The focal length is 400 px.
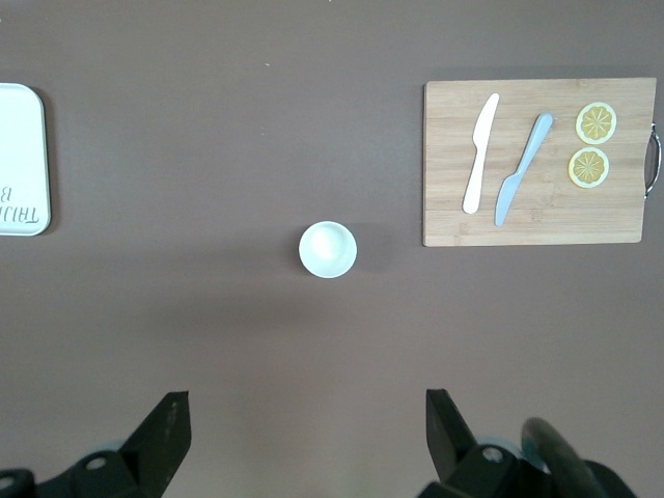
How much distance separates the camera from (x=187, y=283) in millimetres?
625

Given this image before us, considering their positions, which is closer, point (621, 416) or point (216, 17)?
point (216, 17)

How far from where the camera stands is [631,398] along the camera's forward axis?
652mm

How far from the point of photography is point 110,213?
609mm

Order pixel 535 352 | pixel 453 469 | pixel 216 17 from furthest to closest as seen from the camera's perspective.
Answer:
1. pixel 535 352
2. pixel 216 17
3. pixel 453 469

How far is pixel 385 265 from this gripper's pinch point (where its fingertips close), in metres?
0.468

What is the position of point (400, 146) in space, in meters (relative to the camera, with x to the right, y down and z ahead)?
(0.099, -0.154, 0.596)

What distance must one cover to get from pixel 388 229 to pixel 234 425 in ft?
1.335

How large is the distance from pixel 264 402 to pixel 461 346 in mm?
331

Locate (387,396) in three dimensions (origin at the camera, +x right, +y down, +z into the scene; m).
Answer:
(0.086, 0.238, 0.651)

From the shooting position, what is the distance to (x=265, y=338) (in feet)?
2.092

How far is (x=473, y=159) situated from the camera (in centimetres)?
58.4

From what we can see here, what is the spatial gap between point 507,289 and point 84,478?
625 mm

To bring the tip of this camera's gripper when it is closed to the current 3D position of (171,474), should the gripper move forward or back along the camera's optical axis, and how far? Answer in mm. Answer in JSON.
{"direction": "back", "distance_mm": 33}

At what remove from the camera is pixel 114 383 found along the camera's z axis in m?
0.648

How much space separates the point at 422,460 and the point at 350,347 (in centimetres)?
23.4

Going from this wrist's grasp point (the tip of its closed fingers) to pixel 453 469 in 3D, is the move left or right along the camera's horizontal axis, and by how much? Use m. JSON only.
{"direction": "right", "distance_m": 0.043}

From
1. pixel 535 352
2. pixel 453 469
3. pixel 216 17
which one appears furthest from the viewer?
pixel 535 352

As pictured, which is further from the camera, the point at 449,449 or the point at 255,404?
the point at 255,404

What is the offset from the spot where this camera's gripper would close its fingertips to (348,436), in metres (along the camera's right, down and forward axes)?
(0.034, 0.247, 0.497)

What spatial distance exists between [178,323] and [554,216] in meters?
0.600

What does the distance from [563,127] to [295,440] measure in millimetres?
640

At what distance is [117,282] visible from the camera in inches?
24.59

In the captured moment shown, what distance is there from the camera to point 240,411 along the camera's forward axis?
65.5 cm

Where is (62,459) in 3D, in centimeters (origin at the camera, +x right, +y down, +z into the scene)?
(-45.5, 35.0, 66.7)

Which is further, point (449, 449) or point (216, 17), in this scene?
point (216, 17)

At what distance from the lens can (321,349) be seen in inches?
25.20
